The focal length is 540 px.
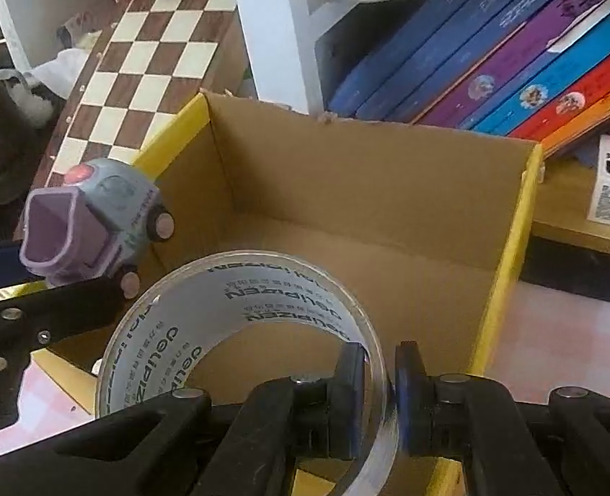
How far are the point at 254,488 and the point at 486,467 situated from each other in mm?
30

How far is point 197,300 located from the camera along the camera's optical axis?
0.15 metres

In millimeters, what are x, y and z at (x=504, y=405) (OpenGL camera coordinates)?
(33, -27, -84)

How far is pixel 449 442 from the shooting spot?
9.0 centimetres

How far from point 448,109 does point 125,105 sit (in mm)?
250

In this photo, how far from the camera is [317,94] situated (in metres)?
0.34

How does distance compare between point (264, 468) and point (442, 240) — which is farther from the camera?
point (442, 240)

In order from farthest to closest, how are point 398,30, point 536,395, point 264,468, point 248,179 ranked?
point 248,179
point 398,30
point 536,395
point 264,468

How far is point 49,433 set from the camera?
33.2cm

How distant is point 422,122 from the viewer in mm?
406

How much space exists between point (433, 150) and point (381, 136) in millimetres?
34

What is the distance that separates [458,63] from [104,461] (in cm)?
36.3

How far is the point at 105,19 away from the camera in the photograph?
0.61 metres

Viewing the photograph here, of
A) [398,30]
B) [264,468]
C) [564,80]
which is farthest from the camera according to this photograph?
[398,30]

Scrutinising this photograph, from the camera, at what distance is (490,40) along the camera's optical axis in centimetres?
33.6

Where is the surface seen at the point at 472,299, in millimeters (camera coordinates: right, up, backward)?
(114, -36, -355)

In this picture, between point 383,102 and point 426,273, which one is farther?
point 383,102

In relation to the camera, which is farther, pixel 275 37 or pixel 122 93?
pixel 122 93

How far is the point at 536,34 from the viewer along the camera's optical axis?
313mm

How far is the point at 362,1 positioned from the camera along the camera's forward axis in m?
0.31

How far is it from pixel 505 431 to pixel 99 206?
16.5 cm

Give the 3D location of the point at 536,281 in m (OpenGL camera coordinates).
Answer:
(0.167, -0.025, -0.365)

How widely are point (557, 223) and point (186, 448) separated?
322 mm
